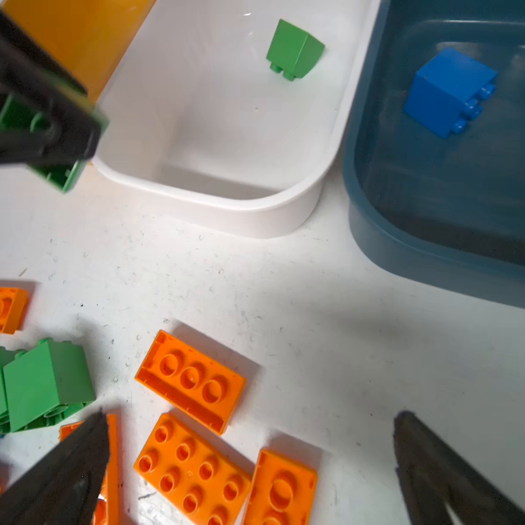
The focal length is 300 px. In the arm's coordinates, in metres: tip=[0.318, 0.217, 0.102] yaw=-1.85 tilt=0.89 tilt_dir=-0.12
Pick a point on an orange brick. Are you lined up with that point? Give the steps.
Orange brick: at (205, 485)
Going straight down, the gripper lands at: (278, 410)
Gap right in the image ≈ -0.040 m
Gap up in the image ≈ -0.034 m
Image right, in the arm's axes = (cos(yaw), sin(yaw)) = (cos(-1.85), sin(-1.85)) = (-0.276, -0.961)
Image up, in the arm's axes = (-sin(yaw), cos(yaw)) = (0.961, -0.276)
Move = gap right · image right + gap up · image up = -0.040 · (-0.276, -0.961) + (-0.034) · (0.961, -0.276) = (-0.022, 0.048) m
New position = tip + move = (0.318, 0.217) + (-0.022, 0.048) = (0.296, 0.265) m
Distance to move = √((-0.022)² + 0.048²) = 0.053 m
Lined up (within 0.02 m)? 0.053 ≥ 0.02, so no
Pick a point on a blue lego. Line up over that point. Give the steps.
Blue lego: at (453, 82)
Going straight down, the gripper lands at: (278, 410)
Gap right in the image ≈ 0.126 m
Gap up in the image ≈ 0.182 m
Image right, in the arm's axes = (cos(yaw), sin(yaw)) = (cos(-1.85), sin(-1.85)) = (-0.276, -0.961)
Image up, in the arm's axes = (-sin(yaw), cos(yaw)) = (0.961, -0.276)
Move = gap right · image right + gap up · image up = 0.126 · (-0.276, -0.961) + 0.182 · (0.961, -0.276) = (0.140, -0.171) m
New position = tip + move = (0.318, 0.217) + (0.140, -0.171) = (0.458, 0.046) m
Distance to move = √(0.140² + (-0.171)²) = 0.221 m
Lined up to begin with (within 0.02 m)? 0.221 ≥ 0.02, so no
